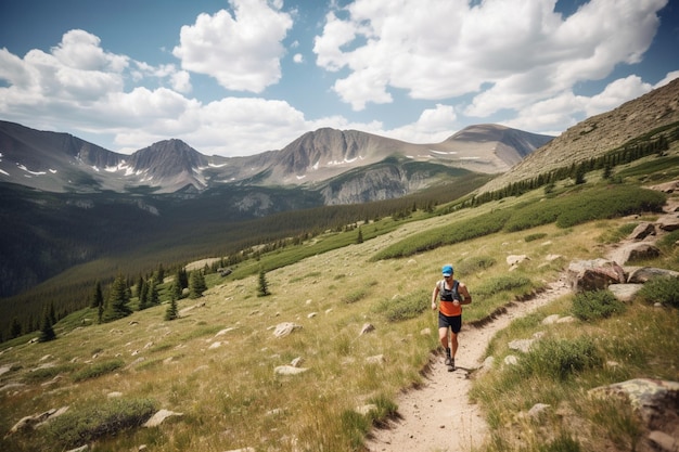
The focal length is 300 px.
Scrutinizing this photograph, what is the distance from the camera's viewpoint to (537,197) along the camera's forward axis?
51.3 m

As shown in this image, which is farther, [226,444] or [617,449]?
[226,444]

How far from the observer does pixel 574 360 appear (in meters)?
6.25

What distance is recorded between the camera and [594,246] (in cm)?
1800

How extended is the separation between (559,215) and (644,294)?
2522 centimetres

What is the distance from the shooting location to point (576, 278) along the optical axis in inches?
451

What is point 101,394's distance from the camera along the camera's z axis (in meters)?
12.9

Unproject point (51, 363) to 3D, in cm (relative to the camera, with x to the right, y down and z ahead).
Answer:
(-2431, 1163, 2528)

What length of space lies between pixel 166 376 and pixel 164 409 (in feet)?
15.5

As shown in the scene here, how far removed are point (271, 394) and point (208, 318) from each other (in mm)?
26973

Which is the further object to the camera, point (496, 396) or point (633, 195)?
point (633, 195)

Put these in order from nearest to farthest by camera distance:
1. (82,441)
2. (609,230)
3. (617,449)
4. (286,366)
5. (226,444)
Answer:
(617,449)
(226,444)
(82,441)
(286,366)
(609,230)

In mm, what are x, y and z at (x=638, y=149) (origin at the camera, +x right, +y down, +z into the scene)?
(59811, -15414, 59938)

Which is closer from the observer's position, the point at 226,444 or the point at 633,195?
the point at 226,444

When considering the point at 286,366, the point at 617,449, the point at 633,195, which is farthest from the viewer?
the point at 633,195

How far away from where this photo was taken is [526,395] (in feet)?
19.2

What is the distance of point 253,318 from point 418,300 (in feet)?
53.1

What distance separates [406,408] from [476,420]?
69.1 inches

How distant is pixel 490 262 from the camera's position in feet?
69.1

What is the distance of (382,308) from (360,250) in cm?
4200

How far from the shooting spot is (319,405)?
295 inches

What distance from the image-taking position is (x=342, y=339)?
44.5 feet

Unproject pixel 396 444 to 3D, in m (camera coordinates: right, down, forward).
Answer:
(1.19, 4.57, 6.25)
